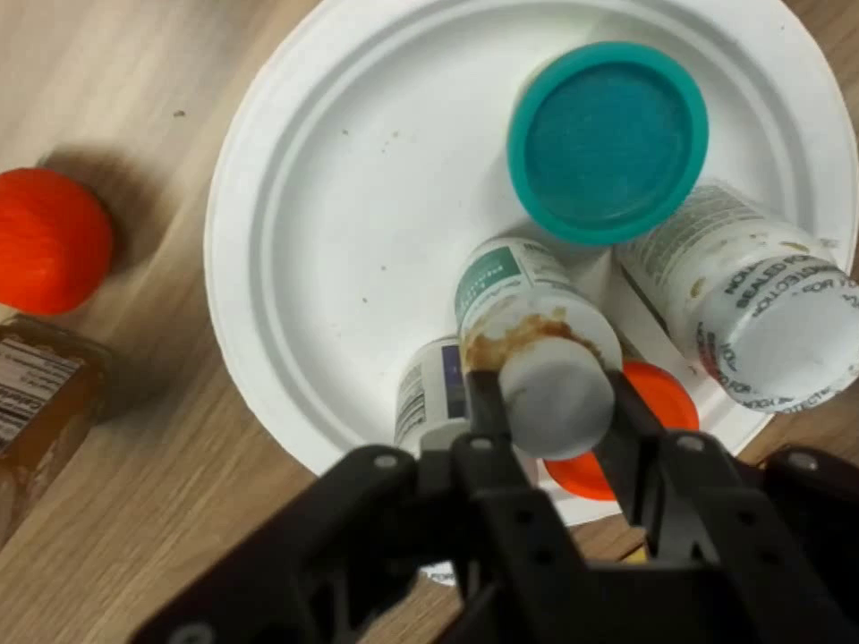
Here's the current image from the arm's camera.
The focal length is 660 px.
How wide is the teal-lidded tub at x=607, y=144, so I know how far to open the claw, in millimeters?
51 millimeters

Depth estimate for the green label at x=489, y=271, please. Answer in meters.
0.198 meters

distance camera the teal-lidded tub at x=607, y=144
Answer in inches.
6.6 inches

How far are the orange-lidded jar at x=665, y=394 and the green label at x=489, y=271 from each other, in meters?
0.067 meters

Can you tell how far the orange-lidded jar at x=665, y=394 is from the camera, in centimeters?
20.3 centimeters

